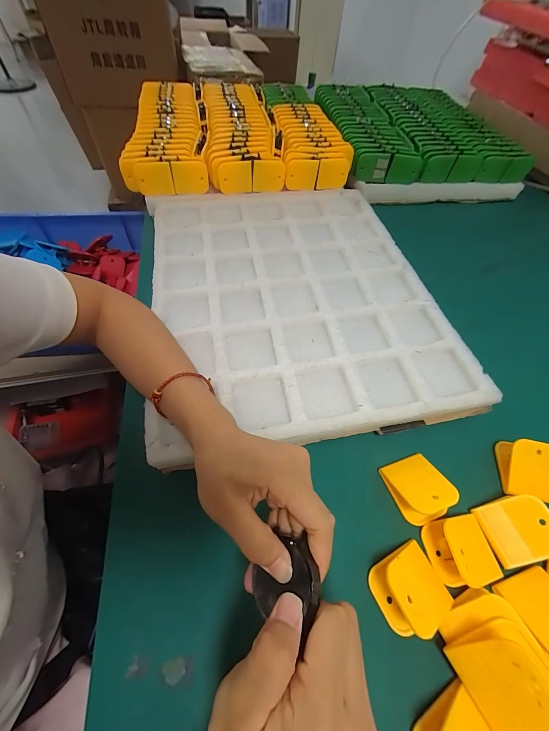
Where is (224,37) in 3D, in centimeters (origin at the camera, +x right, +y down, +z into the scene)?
(-27.6, -179.6, 156.5)

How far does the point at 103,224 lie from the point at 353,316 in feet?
1.659

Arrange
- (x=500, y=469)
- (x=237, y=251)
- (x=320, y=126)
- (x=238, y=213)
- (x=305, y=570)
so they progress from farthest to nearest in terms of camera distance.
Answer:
1. (x=320, y=126)
2. (x=238, y=213)
3. (x=237, y=251)
4. (x=500, y=469)
5. (x=305, y=570)

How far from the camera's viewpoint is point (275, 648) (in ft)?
0.435

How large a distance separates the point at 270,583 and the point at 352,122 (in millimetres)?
796

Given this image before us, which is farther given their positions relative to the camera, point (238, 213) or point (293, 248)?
point (238, 213)

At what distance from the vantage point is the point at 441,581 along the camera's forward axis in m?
0.234

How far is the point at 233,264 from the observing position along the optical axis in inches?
16.03

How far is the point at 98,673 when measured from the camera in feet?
0.648

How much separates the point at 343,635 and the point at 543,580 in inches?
8.32

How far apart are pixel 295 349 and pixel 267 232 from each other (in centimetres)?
22.3

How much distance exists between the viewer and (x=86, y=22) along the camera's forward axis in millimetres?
1091

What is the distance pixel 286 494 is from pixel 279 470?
0.56 inches

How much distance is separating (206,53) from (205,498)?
74.40 inches

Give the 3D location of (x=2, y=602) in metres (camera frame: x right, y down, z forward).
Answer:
(-0.191, 0.167, 0.201)

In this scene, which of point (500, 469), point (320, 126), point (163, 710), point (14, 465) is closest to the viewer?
point (163, 710)

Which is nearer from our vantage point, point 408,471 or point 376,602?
point 376,602

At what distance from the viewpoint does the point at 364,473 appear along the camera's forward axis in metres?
0.285

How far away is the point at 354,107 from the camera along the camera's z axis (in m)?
0.639

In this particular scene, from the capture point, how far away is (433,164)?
535 mm

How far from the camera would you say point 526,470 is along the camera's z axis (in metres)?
0.281

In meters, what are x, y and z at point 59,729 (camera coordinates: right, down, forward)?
(-0.203, 0.344, 0.270)

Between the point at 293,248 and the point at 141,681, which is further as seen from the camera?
the point at 293,248
